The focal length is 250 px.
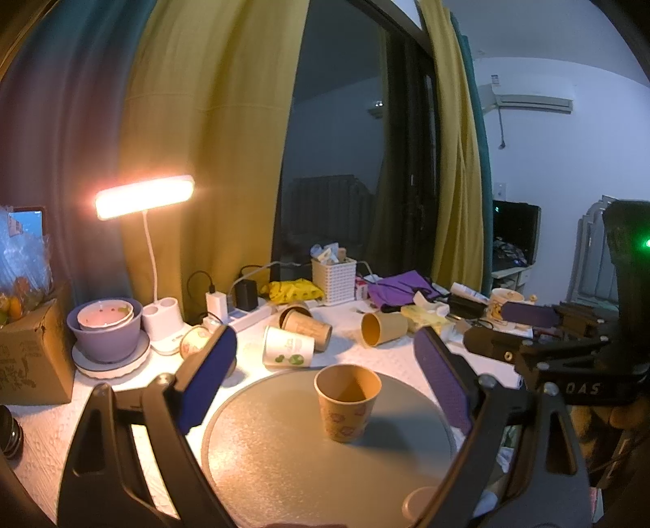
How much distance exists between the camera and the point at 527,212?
4.610ft

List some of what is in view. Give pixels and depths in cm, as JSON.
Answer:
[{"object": "round grey mat", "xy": [284, 467], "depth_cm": 20.7}]

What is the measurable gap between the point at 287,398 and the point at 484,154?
1546mm

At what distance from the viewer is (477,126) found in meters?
1.14

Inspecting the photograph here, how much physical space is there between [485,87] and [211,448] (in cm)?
303.7

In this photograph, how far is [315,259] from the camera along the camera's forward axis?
2.254ft

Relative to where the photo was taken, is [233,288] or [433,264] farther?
[433,264]

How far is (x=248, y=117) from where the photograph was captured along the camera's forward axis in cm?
43.5

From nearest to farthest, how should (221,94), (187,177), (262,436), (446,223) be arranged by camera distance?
(262,436) → (187,177) → (221,94) → (446,223)

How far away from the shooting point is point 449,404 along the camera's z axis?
7.8cm

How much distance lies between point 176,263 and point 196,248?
6.3 centimetres

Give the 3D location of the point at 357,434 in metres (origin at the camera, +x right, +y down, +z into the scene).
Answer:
(0.039, 0.198, 0.244)

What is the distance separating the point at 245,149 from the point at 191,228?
0.649 feet

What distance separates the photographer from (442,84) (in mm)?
1093

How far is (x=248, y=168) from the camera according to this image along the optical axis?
0.48 meters

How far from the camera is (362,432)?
0.833 ft

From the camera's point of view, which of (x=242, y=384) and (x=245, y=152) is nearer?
(x=242, y=384)

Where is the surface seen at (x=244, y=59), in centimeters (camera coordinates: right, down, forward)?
(-17.1, -44.8, 37.6)
